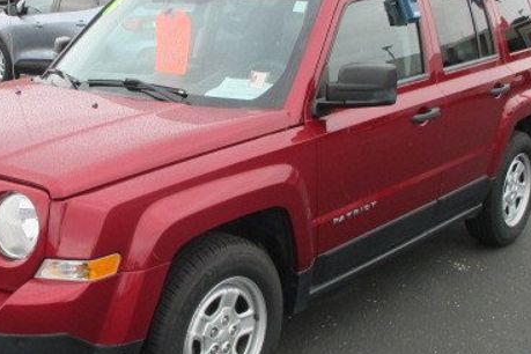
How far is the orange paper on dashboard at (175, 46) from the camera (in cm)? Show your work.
Opposite edges: (173, 10), (173, 76)
Physical span ≈ 31.3 cm
Apparent span = 76 − 10 = 66 px
Focal length ≈ 810 px
Depth = focal length × physical span ÷ apparent span = 810 × 31.3 ÷ 66 = 384.1 cm
